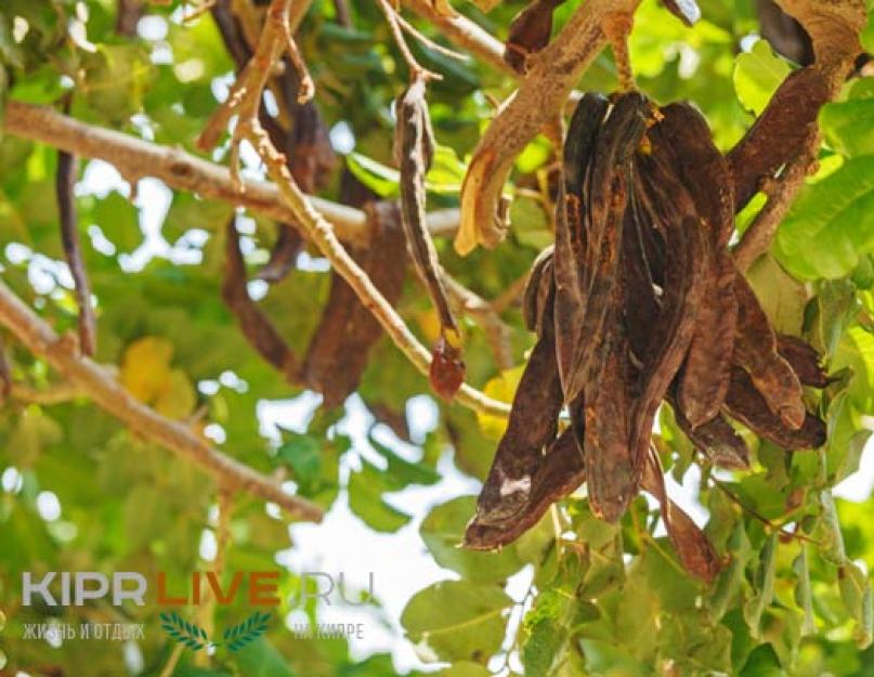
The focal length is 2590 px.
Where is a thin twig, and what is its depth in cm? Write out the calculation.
Location: (356, 272)
Edges: (248, 127), (495, 415)
Apparent size = √((495 − 248)² + (415 − 127)²) = 379 px
True size ≈ 16.8 cm
Distance = focal length × true size / apparent size = 2590 × 16.8 / 379 = 114.8 cm
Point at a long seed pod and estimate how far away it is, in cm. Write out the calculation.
Location: (675, 290)
Edges: (640, 468), (668, 154)
Apparent size = √((668 − 640)² + (468 − 154)²) = 315 px
True size ≈ 12.1 cm
Distance = focal length × true size / apparent size = 2590 × 12.1 / 315 = 99.5 cm
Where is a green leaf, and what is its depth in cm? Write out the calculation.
Location: (456, 621)
Edges: (401, 624), (503, 617)
Apparent size = √((503 − 401)² + (624 − 617)²) = 102 px
True size ≈ 4.8 cm
Distance = focal length × true size / apparent size = 2590 × 4.8 / 102 = 121.9 cm
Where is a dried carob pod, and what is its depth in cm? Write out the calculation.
Location: (642, 332)
Edges: (616, 518), (668, 106)
Apparent size = √((668 − 616)² + (518 − 106)²) = 415 px
True size ≈ 16.1 cm
Distance = focal length × true size / apparent size = 2590 × 16.1 / 415 = 100.5 cm
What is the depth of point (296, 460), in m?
1.552
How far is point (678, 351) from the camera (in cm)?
98.7
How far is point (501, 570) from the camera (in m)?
1.203
